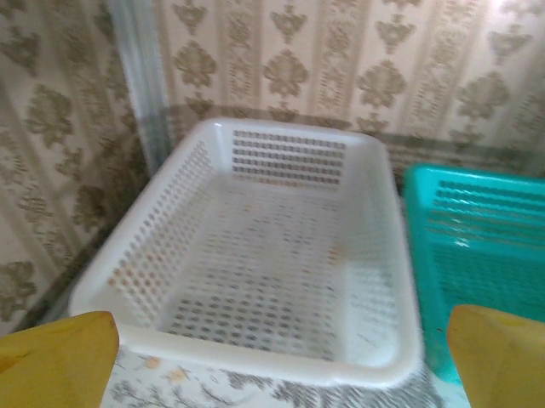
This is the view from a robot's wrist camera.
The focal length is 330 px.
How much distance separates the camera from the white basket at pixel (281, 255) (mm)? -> Roughly 422 millimeters from the viewpoint.
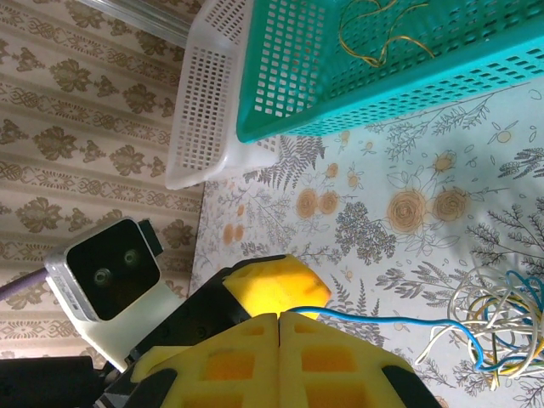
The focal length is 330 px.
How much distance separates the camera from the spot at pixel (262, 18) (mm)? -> Roughly 415 millimeters from the viewpoint.
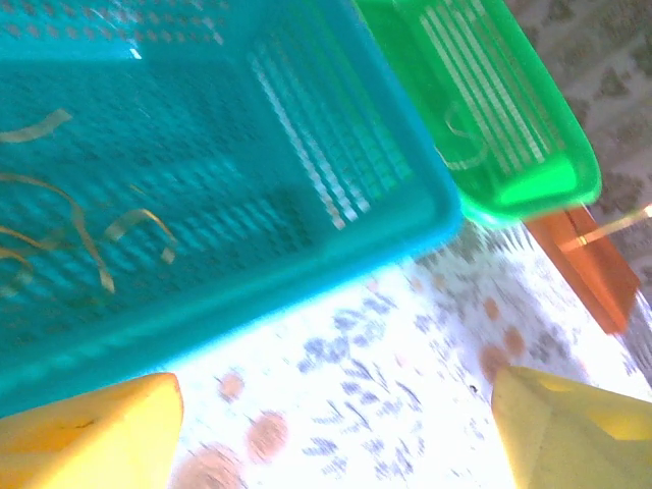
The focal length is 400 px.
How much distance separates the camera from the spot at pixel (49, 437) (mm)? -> Roughly 72 millimeters from the viewpoint.
